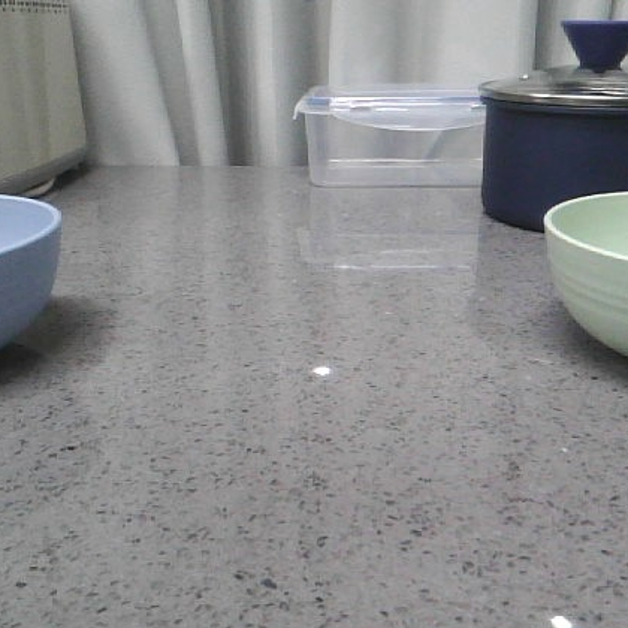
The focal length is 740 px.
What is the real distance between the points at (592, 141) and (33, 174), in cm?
42.5
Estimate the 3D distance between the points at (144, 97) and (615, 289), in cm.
59.3
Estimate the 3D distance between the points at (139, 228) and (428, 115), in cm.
33.1
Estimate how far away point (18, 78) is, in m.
0.552
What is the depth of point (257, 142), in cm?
78.2
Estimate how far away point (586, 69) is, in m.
0.519
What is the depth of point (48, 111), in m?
0.599
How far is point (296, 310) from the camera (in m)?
0.246
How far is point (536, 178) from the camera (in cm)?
49.7
